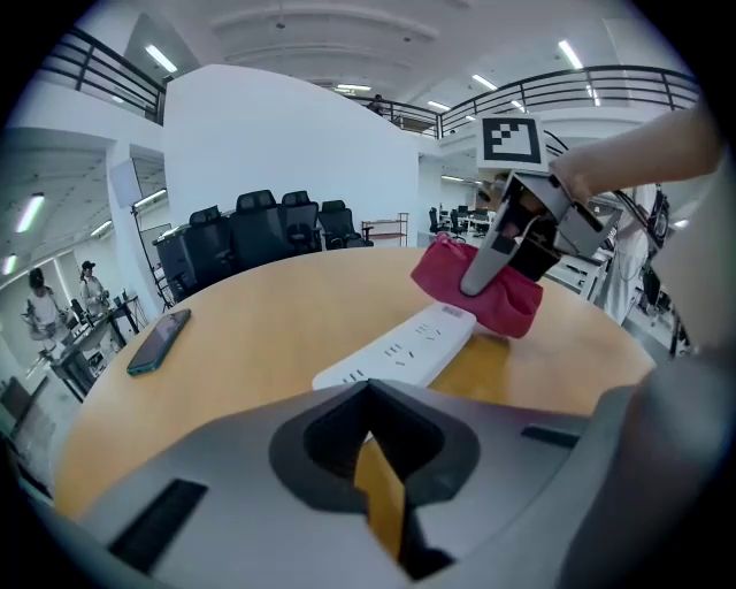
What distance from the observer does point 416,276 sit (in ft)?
0.70

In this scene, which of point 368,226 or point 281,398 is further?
point 368,226

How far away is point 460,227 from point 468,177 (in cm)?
178.0

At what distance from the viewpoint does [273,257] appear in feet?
5.08

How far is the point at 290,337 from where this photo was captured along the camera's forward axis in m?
0.22

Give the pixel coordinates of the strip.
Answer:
(396,350)

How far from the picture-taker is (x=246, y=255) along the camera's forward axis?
1.44 metres

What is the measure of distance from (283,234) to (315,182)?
1340 mm

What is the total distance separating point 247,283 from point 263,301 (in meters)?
0.16

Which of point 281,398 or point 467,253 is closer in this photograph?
point 281,398

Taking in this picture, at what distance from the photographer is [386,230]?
9.324 feet

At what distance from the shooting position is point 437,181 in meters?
5.04

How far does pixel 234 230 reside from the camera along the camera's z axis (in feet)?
4.33

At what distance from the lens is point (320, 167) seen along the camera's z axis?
7.279 feet

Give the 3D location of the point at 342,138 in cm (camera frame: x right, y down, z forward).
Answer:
(-39.0, -241.0, 213.4)

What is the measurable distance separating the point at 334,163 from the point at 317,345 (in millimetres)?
2953

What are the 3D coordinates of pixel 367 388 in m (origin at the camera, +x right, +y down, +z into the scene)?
(0.000, 0.056, 0.097)

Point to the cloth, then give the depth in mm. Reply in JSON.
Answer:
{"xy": [489, 298], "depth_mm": 169}
